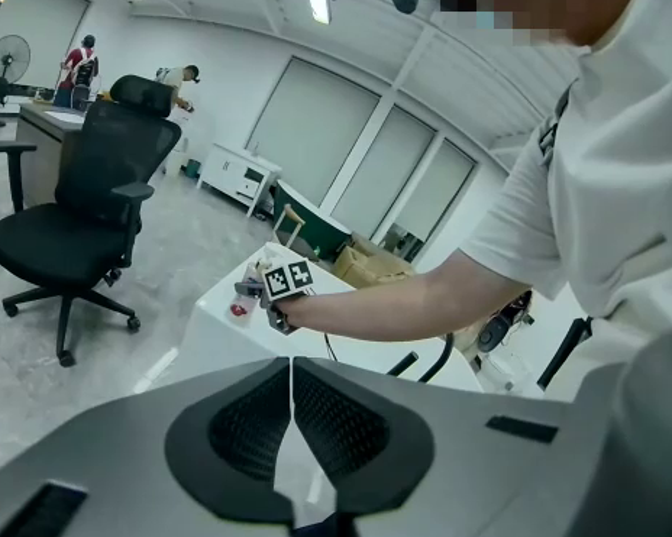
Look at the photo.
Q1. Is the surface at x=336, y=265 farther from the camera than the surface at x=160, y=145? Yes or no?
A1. yes

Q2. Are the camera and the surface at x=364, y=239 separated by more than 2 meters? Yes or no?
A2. yes

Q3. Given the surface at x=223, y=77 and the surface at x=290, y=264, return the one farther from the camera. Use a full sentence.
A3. Of the surface at x=223, y=77 and the surface at x=290, y=264, the one sitting further away is the surface at x=223, y=77.

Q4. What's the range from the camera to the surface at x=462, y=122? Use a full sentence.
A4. The surface at x=462, y=122 appears at a camera distance of 2.67 meters.

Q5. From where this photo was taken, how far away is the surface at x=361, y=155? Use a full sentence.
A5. Seen from the camera, the surface at x=361, y=155 lies at a depth of 3.07 meters.

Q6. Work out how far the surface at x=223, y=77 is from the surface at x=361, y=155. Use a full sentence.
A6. In the real scene, the surface at x=223, y=77 and the surface at x=361, y=155 are separated by 2.54 meters, point to point.

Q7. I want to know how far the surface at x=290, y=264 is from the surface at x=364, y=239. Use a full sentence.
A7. The estimated distance from the surface at x=364, y=239 to the surface at x=290, y=264 is 2.73 meters.

